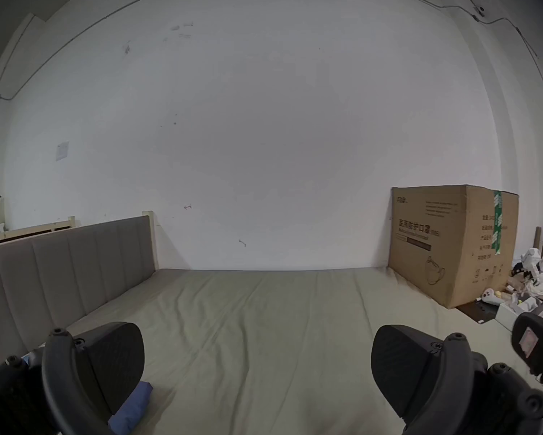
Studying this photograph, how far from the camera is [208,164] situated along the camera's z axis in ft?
3.752

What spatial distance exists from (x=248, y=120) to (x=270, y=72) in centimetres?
35.9

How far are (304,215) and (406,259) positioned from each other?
0.638 metres

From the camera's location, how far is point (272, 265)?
3.901 ft

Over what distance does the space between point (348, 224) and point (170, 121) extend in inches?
50.34

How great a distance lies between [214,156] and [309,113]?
0.609 metres

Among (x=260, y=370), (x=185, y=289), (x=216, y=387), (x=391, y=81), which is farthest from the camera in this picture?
(x=391, y=81)

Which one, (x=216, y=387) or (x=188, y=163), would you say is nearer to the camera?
(x=216, y=387)

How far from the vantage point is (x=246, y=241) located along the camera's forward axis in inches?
46.48

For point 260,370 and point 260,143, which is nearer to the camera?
point 260,370

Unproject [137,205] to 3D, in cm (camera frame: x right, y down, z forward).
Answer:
(-88.6, -8.7, 117.2)

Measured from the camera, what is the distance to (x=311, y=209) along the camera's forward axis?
1.156m

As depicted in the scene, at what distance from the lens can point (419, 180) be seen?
1120 millimetres

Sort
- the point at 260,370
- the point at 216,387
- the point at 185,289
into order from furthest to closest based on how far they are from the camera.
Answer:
1. the point at 185,289
2. the point at 260,370
3. the point at 216,387

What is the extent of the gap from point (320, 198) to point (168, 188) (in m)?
0.922

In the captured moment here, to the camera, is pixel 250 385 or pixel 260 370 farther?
pixel 260 370

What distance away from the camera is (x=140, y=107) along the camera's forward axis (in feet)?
3.645

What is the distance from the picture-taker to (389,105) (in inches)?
42.37

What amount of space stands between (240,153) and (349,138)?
0.647 meters

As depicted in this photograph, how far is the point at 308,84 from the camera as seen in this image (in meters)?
1.082

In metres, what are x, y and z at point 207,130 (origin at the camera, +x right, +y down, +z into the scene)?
(-0.379, -0.528, 1.123)

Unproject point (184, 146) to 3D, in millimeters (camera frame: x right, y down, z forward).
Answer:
(-523, -440, 1135)

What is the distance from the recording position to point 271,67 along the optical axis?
107.6cm
